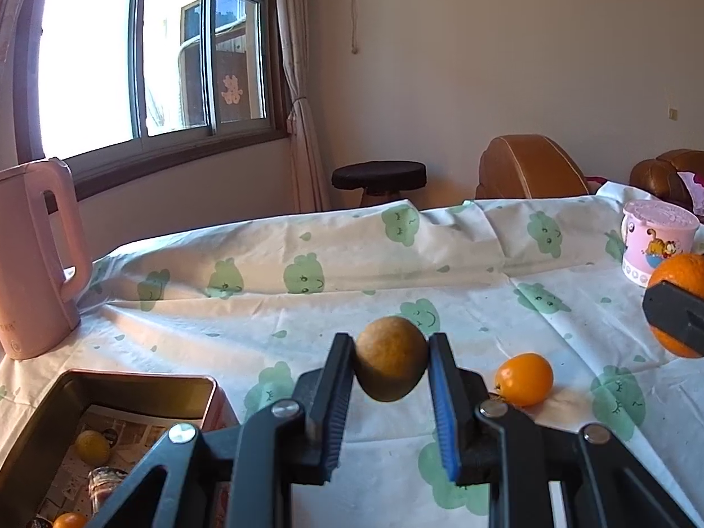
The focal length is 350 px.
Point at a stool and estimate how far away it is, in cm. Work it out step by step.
Position in the image: (382, 180)
Edge pixels: (337, 188), (426, 175)
Apparent size = √((426 - 337)² + (188 - 175)²) = 90 px
Physical size ≈ 54.4 cm
Depth = focal length × physical size / apparent size = 350 × 54.4 / 90 = 211.6 cm
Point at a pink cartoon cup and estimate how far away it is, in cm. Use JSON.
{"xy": [658, 230], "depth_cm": 28.7}
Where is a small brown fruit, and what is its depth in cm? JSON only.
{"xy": [392, 347], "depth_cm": 10.6}
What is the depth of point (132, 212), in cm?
104.4
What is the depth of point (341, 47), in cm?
218.8
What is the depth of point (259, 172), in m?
1.914
